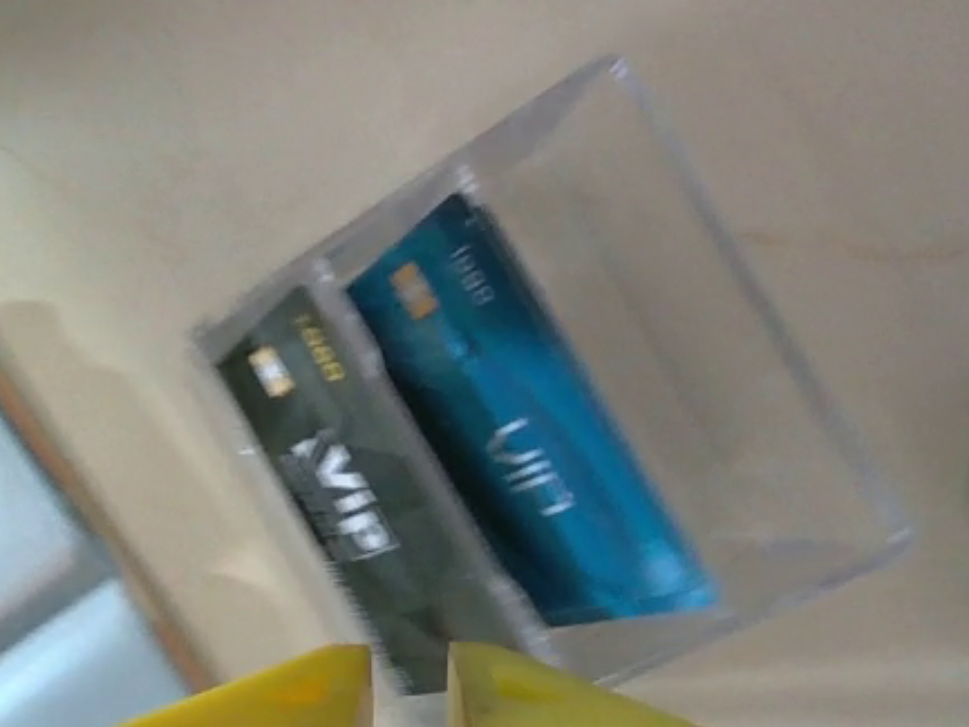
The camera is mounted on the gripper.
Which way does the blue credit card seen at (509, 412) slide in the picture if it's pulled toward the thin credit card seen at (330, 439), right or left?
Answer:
Left.
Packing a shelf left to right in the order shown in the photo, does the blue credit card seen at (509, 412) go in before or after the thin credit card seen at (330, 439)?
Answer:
After.
